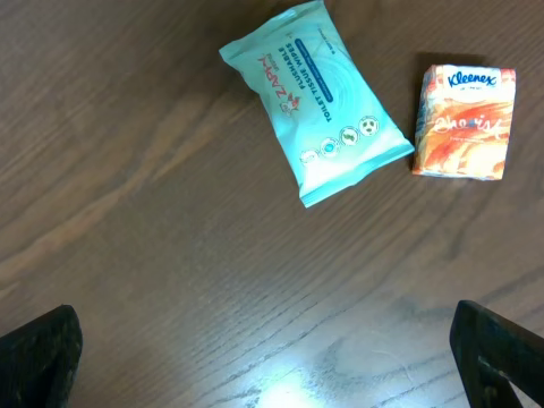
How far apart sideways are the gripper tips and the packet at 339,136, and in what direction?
5.3 cm to the right

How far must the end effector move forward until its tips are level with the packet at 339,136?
~17.6 cm

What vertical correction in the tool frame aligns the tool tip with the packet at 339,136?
0.8 cm up

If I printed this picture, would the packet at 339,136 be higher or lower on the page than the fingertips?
higher

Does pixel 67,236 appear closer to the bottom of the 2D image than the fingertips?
no

